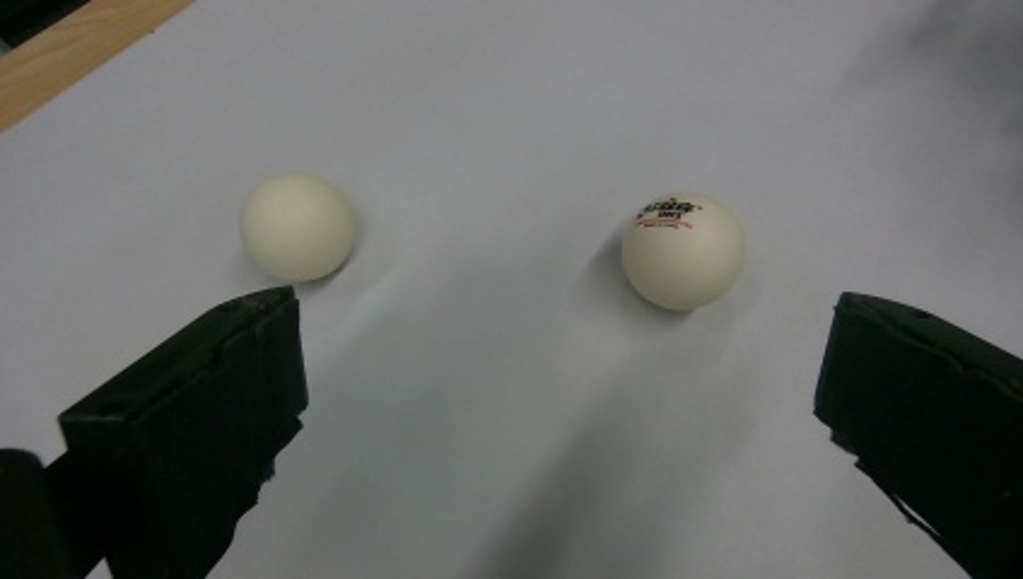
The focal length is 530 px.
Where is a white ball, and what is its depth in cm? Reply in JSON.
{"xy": [684, 247], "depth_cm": 16.2}
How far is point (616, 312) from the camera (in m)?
0.19
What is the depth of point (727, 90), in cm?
23.9
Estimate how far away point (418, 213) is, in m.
0.22
